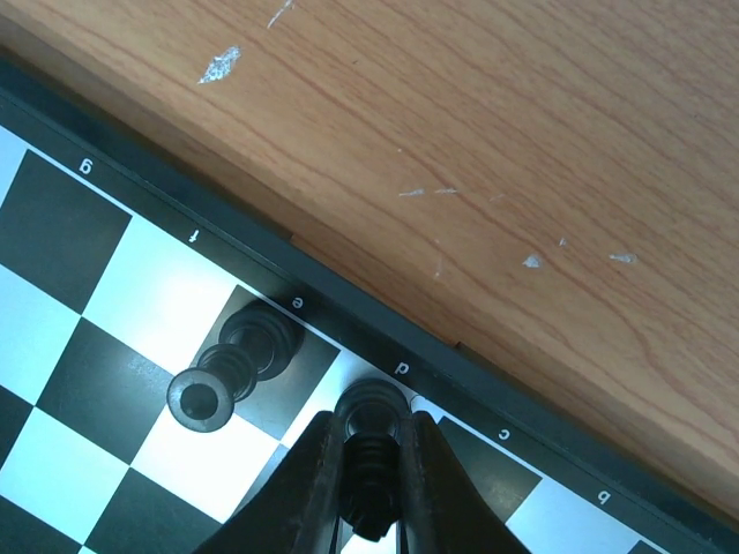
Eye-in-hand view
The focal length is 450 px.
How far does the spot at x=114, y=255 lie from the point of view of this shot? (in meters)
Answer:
Depth: 0.116 m.
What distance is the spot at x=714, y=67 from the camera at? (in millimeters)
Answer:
I'd say 113 mm.
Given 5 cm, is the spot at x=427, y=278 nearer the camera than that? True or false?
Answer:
false
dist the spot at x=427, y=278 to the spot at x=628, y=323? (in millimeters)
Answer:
Roughly 58 mm.
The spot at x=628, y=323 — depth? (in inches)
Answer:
5.0 in or so.
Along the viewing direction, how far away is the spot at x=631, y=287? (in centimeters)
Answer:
I'd say 12.4 cm.
